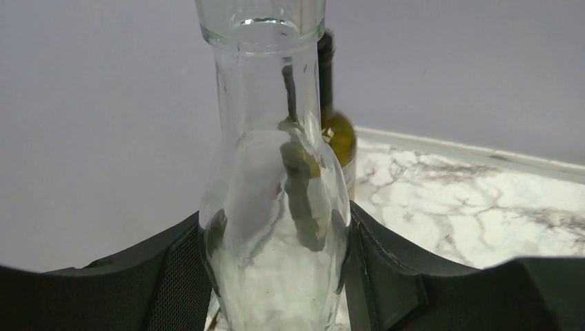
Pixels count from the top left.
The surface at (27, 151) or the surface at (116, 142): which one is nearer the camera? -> The surface at (27, 151) is nearer the lens.
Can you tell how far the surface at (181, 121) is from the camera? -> 12.0 inches, roughly.
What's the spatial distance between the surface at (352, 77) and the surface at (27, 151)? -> About 17.4 inches apart.
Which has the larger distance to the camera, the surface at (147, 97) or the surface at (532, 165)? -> That's the surface at (532, 165).
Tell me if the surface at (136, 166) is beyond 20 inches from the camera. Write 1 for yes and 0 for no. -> 0
